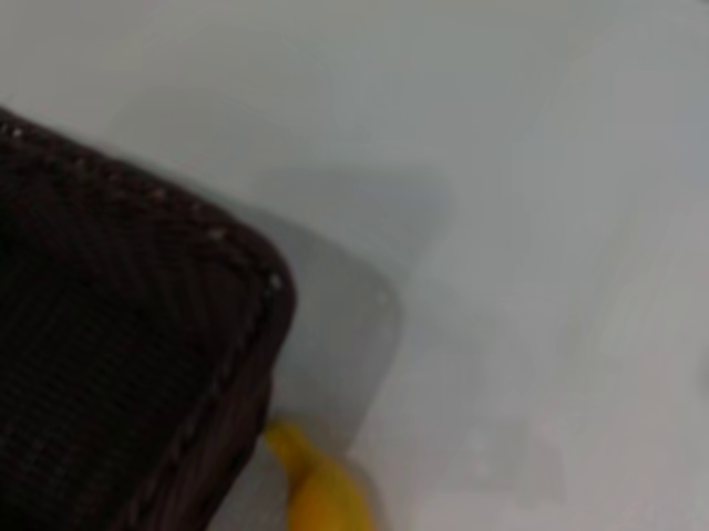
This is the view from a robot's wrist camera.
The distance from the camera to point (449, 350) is 315 mm.
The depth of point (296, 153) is 377 mm.
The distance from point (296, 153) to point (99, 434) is 177 mm.
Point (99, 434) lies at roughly 313 mm from the camera.
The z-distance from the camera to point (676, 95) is 337 mm.
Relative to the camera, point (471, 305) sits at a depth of 323 mm.
